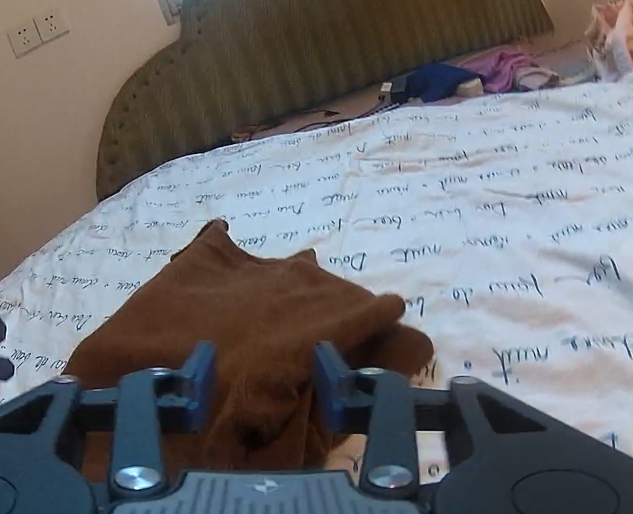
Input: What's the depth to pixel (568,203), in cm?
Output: Pixel (568,203) sits about 33.5 centimeters away.
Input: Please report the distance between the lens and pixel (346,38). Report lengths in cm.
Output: Depth: 127.3 centimeters.
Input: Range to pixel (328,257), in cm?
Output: It's 38.5 centimeters away.
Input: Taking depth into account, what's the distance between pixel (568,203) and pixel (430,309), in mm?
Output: My estimate is 177 millimeters.
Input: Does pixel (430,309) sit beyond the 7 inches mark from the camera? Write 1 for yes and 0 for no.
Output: 1
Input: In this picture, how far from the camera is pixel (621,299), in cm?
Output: Roughly 22.1 centimeters from the viewpoint.
